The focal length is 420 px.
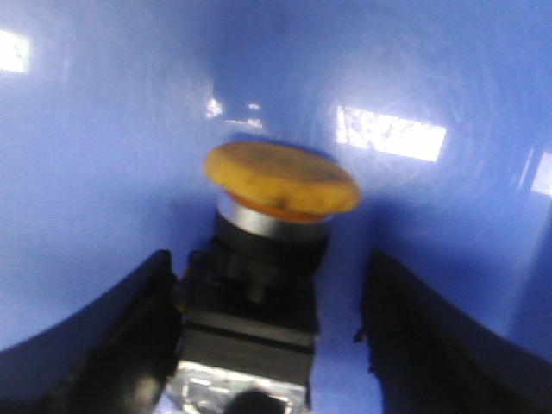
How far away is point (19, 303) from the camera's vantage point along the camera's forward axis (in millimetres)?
131

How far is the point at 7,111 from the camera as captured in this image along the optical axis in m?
0.116

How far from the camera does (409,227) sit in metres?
0.122

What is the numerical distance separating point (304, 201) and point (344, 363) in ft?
0.224

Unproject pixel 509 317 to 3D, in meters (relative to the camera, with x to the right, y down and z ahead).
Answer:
(0.070, 0.039, 0.128)

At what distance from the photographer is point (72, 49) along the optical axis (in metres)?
0.111

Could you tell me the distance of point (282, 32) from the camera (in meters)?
0.108

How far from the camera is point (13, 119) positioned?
0.116m

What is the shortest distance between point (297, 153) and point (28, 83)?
0.074 m

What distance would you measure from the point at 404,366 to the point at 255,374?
0.033 m

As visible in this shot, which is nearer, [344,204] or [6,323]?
[344,204]

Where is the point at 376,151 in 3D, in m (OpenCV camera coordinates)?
(0.027, -0.010, 0.116)

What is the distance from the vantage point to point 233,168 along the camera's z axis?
99 millimetres

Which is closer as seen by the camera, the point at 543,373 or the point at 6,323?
the point at 543,373

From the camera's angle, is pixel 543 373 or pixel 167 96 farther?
pixel 167 96

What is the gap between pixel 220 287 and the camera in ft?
0.338

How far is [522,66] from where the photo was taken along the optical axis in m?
0.109

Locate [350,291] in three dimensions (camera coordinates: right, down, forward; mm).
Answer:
(22, 31, 128)

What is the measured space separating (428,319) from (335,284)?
0.147 feet

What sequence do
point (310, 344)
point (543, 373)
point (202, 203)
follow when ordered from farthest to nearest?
point (202, 203) > point (310, 344) > point (543, 373)

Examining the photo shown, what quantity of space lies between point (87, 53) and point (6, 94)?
2.5cm

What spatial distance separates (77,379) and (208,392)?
0.042m

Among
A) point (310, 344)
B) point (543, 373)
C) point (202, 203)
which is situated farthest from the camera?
point (202, 203)
